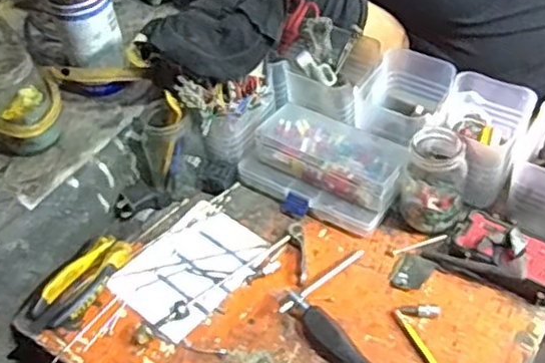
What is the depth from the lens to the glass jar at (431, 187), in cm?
67.2
